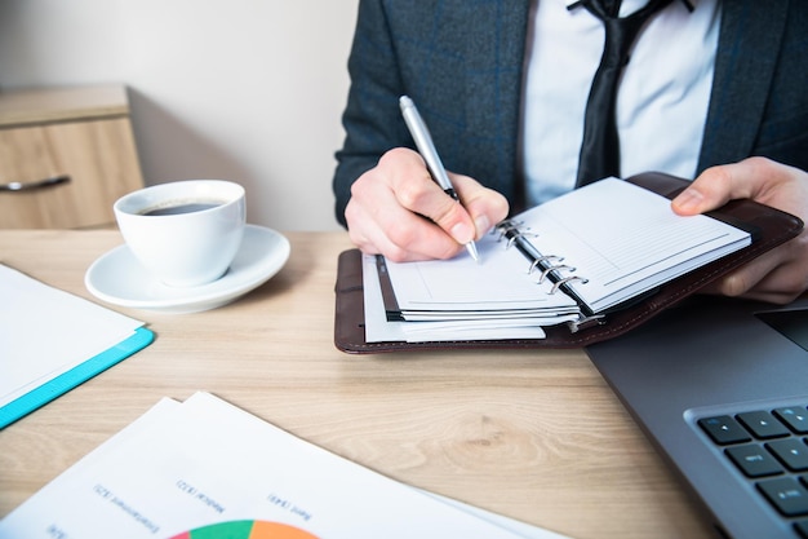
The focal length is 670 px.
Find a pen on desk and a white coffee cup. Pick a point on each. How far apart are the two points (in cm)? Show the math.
Pen on desk: at (430, 155), depth ≈ 46.0 cm
White coffee cup: at (183, 229), depth ≈ 40.3 cm
Difference across the image ≈ 16.0 cm
Depth difference = 46.0 - 40.3 = 5.7 cm
Total distance = sqrt(difference across the image^2 + depth difference^2) = sqrt(16.0^2 + 5.7^2) = 17.0 cm
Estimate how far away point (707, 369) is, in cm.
33.9
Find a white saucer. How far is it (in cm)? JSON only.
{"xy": [213, 295], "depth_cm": 41.2}
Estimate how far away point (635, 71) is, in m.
0.63
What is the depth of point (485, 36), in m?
0.62
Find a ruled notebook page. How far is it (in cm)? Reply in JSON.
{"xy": [625, 241], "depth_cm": 39.1}
